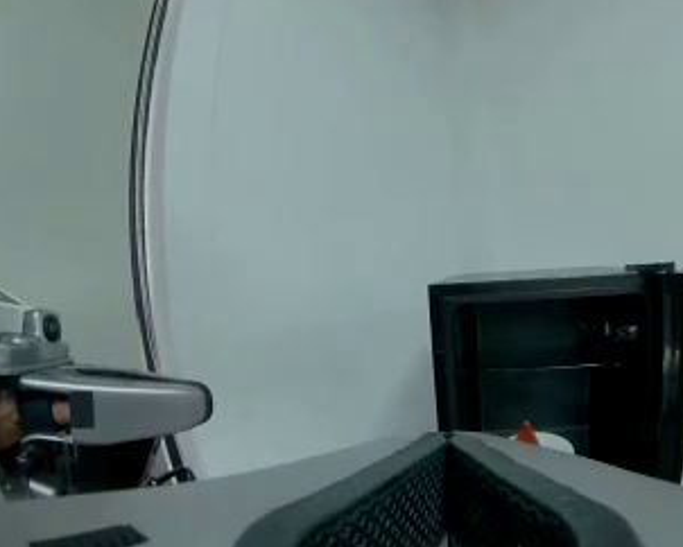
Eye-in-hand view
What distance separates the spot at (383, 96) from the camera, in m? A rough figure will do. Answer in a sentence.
The estimated depth of the spot at (383, 96) from the camera is 1.03 m.
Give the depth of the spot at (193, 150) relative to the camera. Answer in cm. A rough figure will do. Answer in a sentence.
The spot at (193, 150) appears at a camera distance of 69 cm.
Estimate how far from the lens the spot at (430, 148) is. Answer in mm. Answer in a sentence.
The camera is separated from the spot at (430, 148) by 1170 mm.
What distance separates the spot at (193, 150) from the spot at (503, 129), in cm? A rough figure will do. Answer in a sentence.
Between the spot at (193, 150) and the spot at (503, 129), the distance is 103 cm.
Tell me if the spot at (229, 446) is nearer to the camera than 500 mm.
no
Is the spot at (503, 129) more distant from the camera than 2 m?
no
